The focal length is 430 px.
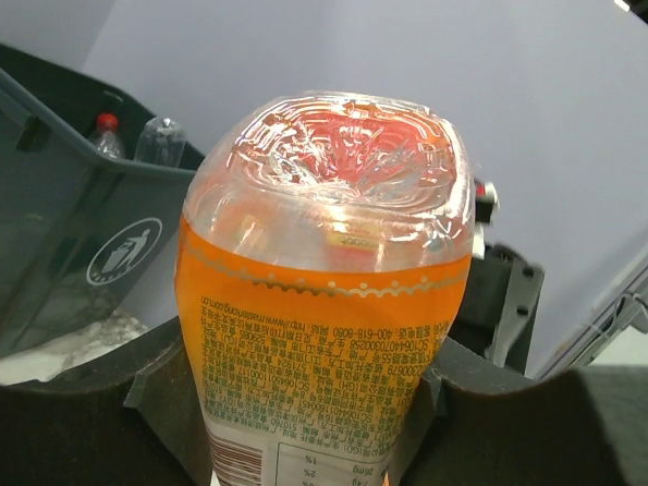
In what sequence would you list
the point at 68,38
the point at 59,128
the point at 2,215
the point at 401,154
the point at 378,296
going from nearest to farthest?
the point at 378,296, the point at 401,154, the point at 59,128, the point at 2,215, the point at 68,38

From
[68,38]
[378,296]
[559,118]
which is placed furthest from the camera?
[68,38]

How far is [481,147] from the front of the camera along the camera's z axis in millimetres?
716

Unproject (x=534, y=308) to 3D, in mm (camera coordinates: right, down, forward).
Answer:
(143, 45, 289)

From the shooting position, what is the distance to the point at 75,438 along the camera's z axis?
48 millimetres

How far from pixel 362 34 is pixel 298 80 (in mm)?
130

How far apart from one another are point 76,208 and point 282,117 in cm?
45.1

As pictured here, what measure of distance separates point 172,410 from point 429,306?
0.159 ft

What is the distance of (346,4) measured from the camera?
0.708 m

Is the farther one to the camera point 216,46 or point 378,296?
point 216,46

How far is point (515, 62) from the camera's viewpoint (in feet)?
2.244

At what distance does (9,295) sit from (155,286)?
349 mm

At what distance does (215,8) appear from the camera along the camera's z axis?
743 mm

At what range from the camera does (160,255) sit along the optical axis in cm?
83.8

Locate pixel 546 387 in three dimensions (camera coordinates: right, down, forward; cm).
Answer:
(1.7, 1.1, 3.3)

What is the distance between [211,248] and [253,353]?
2.2 cm

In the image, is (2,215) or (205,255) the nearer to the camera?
(205,255)

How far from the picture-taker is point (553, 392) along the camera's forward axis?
3.3 centimetres

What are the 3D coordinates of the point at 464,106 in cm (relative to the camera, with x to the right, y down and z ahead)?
(23.4, -22.7, 70.8)

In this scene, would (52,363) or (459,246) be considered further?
(52,363)

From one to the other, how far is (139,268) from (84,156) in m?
0.299

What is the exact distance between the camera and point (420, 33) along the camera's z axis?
2.289ft

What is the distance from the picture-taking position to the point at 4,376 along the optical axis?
555mm
